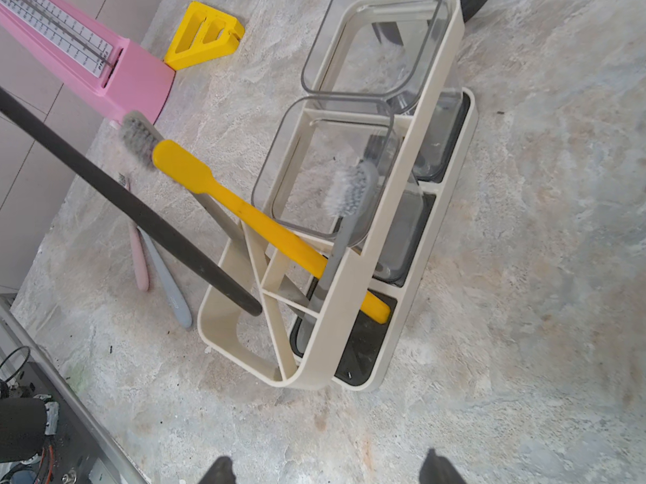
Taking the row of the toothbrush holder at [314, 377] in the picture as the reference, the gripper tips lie below it.
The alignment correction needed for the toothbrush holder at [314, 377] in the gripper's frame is 0.9 centimetres left and 4.2 centimetres down.
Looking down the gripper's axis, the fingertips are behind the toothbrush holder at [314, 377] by 7.9 centimetres.
